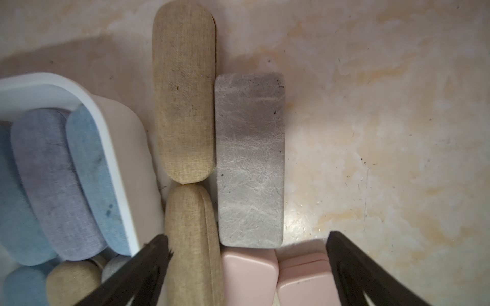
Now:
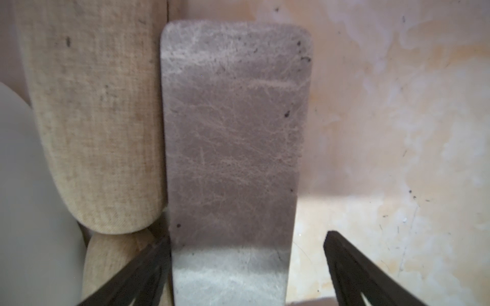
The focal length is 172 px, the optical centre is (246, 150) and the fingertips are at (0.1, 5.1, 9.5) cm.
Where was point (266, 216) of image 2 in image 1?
[268, 167]
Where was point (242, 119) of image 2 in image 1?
[253, 117]
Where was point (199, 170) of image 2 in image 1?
[233, 143]
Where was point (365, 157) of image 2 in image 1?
[329, 138]
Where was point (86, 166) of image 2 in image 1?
[180, 143]
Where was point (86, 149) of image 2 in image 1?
[180, 135]
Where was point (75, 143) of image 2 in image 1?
[175, 132]
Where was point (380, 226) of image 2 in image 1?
[345, 183]
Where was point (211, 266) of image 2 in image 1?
[239, 199]
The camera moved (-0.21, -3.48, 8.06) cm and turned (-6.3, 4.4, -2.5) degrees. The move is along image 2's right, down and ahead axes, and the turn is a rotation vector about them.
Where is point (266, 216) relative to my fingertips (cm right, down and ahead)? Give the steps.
Match in image 1: (268, 167)
Lens distortion: small
Without the rotation = (268, 167) rotated by (6.3, -4.4, 2.5) degrees = (254, 149)
Disparity in y = 149 - 216 = -67 px
Pixels from centre = 149 - 150 = -1 px
Depth = (focal length * move down - pixels from centre * move ahead) / disparity = (172 * (-3.48) - (-1) * 8.06) / (-67) = (-598.56 - (-8.06)) / (-67) = -590.5 / (-67) = 8.8 cm
Right of the camera ≈ 1.0 cm
Down from the camera ≈ 3.2 cm
From the fingertips = (right, down, depth) - fingertips = (1.0, 3.2, 8.8) - (0.1, 5.1, 9.5) = (0.9, -1.9, -0.7) cm
Is that point where the fingertips would close? no
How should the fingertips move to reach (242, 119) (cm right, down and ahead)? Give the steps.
Match in image 1: (253, 117)
Lens distortion: small
Without the rotation = (253, 117) rotated by (6.3, -4.4, 2.5) degrees = (242, 97)
Disparity in y = 97 - 119 = -22 px
Pixels from centre = 97 - 150 = -53 px
Depth = (focal length * move down - pixels from centre * move ahead) / disparity = (172 * (-3.48) - (-53) * 8.06) / (-22) = (-598.56 - (-427.18)) / (-22) = -171.38 / (-22) = 7.8 cm
Right of the camera = (x - centre x) * depth / focal length = (242 - 246) * 7.8 / 172 = -0.2 cm
Down from the camera = (y - centre y) * depth / focal length = (119 - 150) * 7.8 / 172 = -1.4 cm
From the fingertips = (right, down, depth) - fingertips = (-0.2, -1.4, 7.8) - (0.1, 5.1, 9.5) = (-0.3, -6.5, -1.7) cm
Is that point where the fingertips would close? no
